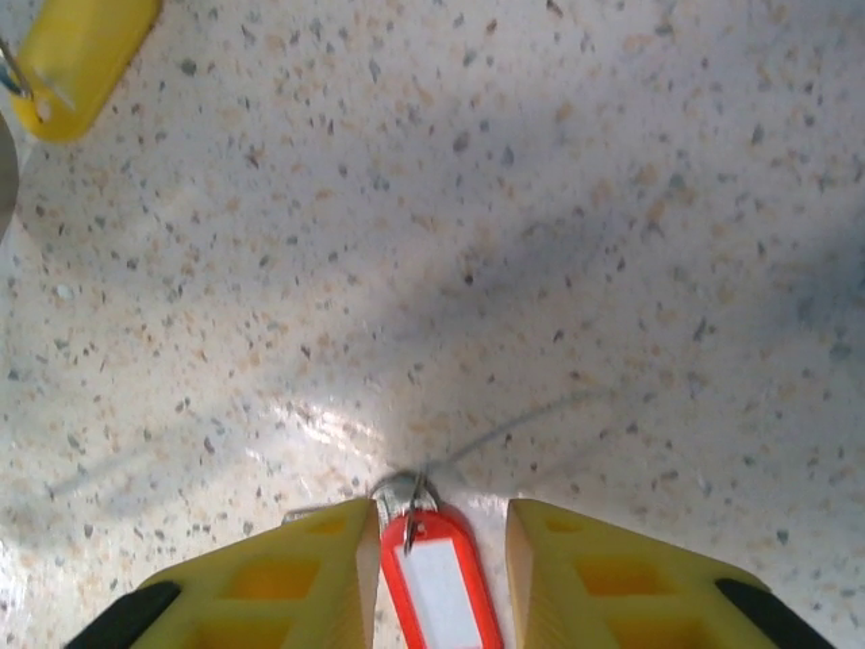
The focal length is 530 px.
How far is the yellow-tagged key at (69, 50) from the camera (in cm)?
12.1
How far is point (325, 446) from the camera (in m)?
0.12
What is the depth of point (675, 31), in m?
0.10
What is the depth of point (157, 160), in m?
0.12
